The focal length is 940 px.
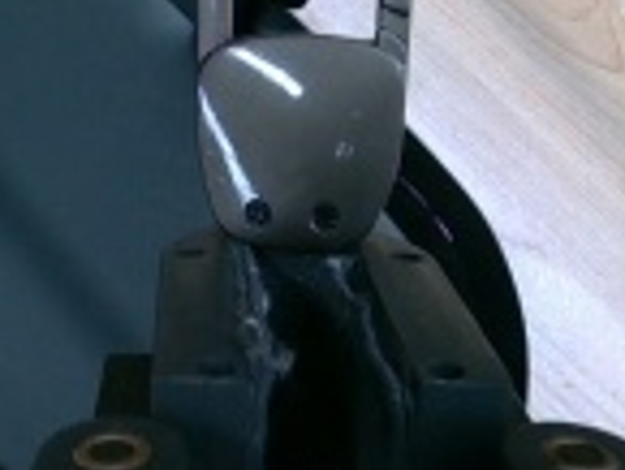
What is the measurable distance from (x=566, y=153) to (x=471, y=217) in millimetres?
57

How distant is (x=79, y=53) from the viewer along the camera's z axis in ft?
0.878

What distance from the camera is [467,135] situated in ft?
0.972

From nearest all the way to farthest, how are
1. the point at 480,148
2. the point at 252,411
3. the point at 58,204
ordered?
the point at 252,411 < the point at 58,204 < the point at 480,148

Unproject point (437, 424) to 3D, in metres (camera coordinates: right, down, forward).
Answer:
(0.010, 0.015, 0.077)

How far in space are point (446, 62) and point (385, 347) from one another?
0.731 feet

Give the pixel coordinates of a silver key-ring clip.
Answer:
(299,131)

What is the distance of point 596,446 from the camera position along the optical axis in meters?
0.076

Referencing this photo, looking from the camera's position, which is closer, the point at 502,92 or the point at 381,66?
the point at 381,66

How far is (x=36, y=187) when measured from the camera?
262mm

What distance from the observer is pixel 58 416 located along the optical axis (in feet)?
0.849

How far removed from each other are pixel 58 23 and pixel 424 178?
114 mm

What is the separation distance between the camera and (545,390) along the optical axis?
294mm

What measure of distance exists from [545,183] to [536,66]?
0.120 feet

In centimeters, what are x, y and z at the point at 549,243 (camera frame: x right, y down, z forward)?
(7.2, 0.3, 29.9)

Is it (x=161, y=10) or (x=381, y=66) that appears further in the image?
(x=161, y=10)

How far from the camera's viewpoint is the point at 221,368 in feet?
0.255

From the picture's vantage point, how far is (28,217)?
26.1 centimetres
